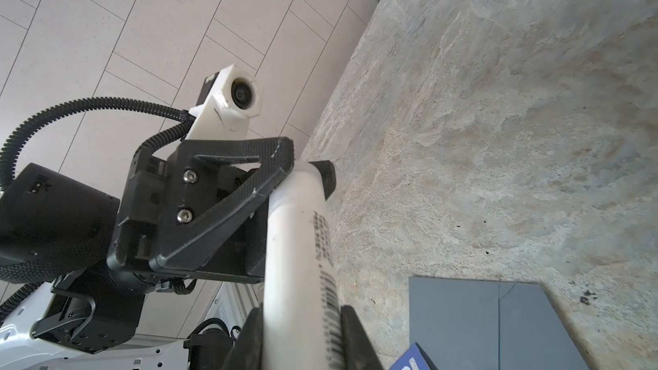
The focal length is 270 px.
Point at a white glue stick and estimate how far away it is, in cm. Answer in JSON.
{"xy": [302, 362], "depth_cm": 6.9}
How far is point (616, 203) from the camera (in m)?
0.23
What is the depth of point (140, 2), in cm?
52.7
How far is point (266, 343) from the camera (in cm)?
7.6
